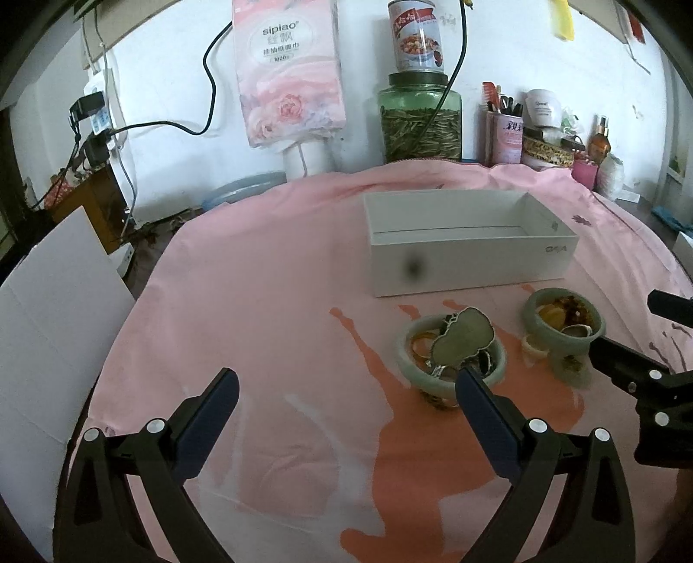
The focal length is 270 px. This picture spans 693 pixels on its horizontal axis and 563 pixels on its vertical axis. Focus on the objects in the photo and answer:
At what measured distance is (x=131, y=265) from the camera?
32.9 cm

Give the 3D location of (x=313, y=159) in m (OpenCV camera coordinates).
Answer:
(-0.046, -0.181, 0.324)

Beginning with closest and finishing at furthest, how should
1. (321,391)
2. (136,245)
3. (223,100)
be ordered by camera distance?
(321,391), (223,100), (136,245)

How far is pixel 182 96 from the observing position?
0.295 m

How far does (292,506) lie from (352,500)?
0.030 metres

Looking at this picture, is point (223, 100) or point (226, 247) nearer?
point (226, 247)

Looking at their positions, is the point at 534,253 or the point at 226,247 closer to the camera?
the point at 534,253

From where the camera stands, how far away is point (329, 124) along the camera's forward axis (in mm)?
278

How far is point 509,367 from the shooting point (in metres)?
0.143

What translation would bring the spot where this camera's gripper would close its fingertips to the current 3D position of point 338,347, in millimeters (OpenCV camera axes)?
(-6, 0, 42)

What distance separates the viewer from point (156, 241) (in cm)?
38.5

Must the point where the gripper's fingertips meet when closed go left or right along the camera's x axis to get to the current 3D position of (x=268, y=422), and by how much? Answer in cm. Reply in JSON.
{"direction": "left", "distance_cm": 4.5}

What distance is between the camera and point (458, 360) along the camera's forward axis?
0.143m

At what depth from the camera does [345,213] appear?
0.974 ft

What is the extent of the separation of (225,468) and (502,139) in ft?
1.677

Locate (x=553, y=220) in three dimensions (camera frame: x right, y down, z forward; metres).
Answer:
(0.197, -0.070, 0.191)

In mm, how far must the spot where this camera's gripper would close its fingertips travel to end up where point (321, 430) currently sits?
42

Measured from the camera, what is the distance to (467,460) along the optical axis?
107mm

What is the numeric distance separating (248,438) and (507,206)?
0.310m

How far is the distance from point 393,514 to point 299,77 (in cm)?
40.0

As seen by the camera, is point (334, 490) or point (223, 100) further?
point (223, 100)

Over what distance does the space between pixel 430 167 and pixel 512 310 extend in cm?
21.3

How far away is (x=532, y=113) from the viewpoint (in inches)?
11.52

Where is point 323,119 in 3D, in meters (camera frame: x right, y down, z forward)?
(-0.029, -0.213, 0.274)

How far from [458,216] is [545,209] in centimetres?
9.7

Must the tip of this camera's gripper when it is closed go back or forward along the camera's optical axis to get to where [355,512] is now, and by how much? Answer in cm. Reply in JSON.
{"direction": "back", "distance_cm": 3.6}

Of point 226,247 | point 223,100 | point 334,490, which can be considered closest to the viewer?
point 334,490
